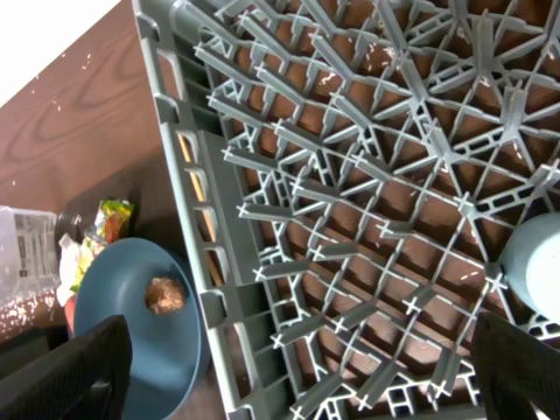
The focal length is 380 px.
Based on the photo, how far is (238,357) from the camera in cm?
33.8

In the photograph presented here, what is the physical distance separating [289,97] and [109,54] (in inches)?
13.48

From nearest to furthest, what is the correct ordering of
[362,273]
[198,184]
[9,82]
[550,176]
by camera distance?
[550,176] < [362,273] < [198,184] < [9,82]

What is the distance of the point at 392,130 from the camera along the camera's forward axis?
32.6cm

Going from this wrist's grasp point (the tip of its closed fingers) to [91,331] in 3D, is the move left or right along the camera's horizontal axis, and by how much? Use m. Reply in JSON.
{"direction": "left", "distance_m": 0.045}

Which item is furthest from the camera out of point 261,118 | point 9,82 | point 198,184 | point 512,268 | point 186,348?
point 9,82

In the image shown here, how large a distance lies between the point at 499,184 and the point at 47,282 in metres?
0.57

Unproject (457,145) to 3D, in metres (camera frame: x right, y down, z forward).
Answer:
(0.146, -0.053, 0.300)

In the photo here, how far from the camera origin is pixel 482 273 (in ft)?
0.95

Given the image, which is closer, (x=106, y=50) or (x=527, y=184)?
(x=527, y=184)

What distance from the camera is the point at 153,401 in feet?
1.45

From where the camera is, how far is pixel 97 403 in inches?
3.29

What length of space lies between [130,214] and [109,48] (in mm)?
257

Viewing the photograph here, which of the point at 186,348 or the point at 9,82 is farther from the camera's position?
the point at 9,82

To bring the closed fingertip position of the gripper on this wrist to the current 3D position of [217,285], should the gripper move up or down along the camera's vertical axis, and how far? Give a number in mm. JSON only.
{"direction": "down", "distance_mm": 31}

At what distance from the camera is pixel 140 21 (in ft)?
1.25

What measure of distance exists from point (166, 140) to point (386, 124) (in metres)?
0.20

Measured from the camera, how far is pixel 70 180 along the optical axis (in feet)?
1.90

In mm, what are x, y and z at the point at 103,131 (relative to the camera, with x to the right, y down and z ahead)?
(-250, -112, 552)

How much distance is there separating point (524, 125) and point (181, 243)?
1.212ft

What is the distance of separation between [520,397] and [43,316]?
0.66 metres

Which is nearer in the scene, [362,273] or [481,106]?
[481,106]

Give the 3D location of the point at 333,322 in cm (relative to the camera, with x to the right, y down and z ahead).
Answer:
(5.0, 10.6, 35.3)

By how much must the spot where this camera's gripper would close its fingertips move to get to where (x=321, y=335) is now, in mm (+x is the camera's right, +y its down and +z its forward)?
(34, 86, 268)

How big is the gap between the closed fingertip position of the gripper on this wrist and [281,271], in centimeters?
22.7

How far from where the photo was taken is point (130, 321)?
0.49 m

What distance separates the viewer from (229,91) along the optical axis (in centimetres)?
42.7
